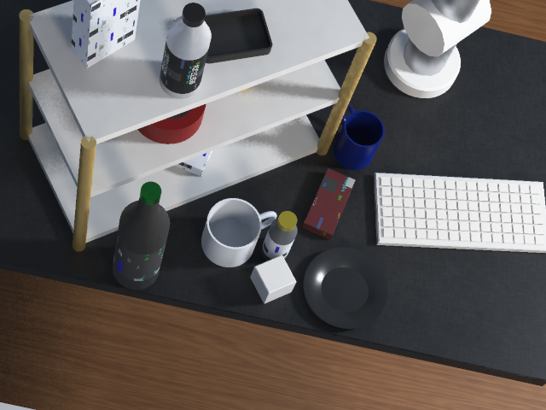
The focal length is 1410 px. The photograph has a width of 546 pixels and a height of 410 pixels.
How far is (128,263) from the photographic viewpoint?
2186 mm

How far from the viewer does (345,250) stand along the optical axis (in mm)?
2352

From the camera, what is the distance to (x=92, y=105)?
77.93 inches

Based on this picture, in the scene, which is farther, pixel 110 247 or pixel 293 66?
pixel 110 247

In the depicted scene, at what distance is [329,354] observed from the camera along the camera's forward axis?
10.645 ft

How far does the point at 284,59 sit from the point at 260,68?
4.0cm

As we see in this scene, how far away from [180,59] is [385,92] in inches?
26.74

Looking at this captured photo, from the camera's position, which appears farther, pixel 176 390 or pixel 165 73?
pixel 176 390

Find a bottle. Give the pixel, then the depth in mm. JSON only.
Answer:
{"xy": [280, 236], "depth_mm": 2247}

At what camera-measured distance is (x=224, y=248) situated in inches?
88.77

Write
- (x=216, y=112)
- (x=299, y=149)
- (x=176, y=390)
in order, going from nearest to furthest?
(x=216, y=112), (x=299, y=149), (x=176, y=390)

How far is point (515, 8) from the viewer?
3.724 m

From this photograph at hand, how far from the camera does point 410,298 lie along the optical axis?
2.350m

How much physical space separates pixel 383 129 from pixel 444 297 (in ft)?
0.982

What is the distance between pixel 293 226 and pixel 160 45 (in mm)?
379

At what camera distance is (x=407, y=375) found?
3255 millimetres

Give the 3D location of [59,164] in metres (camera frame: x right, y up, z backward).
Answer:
(-0.352, 0.067, -2.329)

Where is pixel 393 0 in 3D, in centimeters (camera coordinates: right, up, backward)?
(31.4, 53.1, -367.1)

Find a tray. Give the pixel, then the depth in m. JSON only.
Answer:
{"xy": [237, 35], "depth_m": 2.060}
